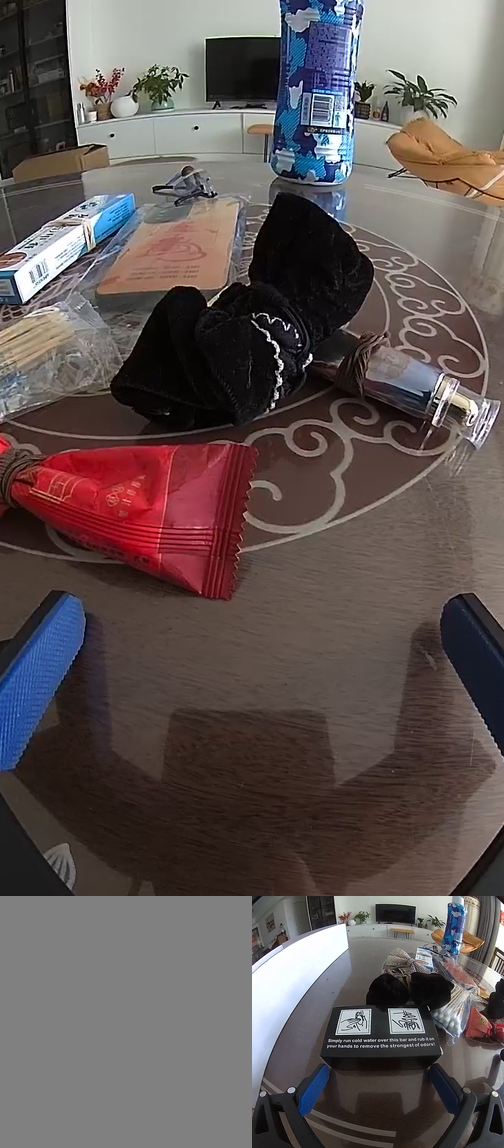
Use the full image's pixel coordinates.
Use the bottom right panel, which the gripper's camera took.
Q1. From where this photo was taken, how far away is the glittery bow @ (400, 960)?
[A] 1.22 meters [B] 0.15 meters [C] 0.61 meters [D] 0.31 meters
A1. [B] 0.15 meters

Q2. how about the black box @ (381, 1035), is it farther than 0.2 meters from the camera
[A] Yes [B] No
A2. [B] No

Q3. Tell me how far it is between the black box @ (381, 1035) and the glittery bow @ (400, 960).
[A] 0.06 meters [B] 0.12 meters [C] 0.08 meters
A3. [B] 0.12 meters

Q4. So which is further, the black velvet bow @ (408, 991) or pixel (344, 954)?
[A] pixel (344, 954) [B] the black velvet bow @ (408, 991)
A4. [A] pixel (344, 954)

